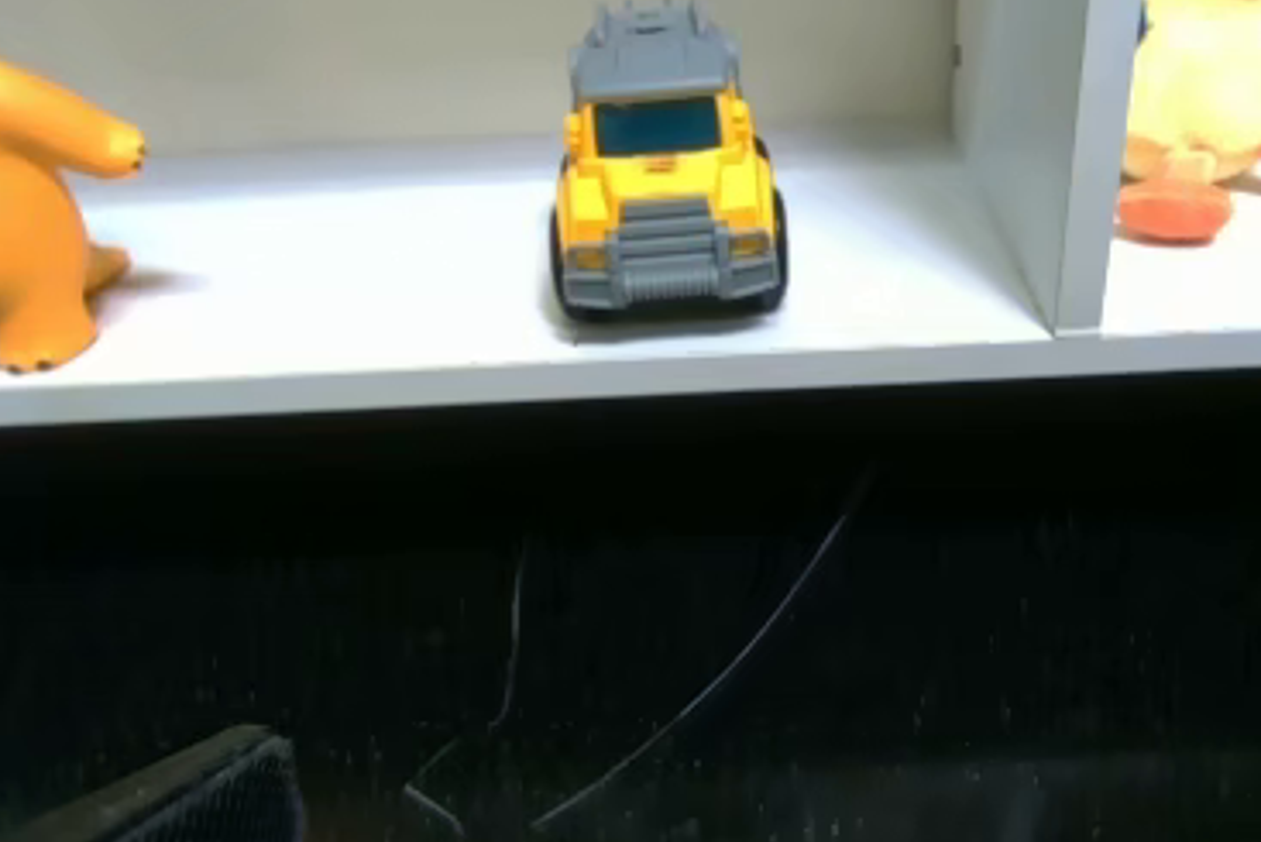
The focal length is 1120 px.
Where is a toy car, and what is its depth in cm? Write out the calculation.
Location: (671, 228)
Edge pixels: (566, 165), (768, 153)
Span in the image = √((768 - 566)² + (165 - 153)²) = 202 px
Actual span ≈ 5.2 cm
Depth = focal length · actual span / span in the image = 1120 · 5.2 / 202 = 28.8 cm
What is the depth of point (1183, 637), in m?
0.330
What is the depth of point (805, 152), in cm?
42.0
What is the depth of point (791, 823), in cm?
28.1
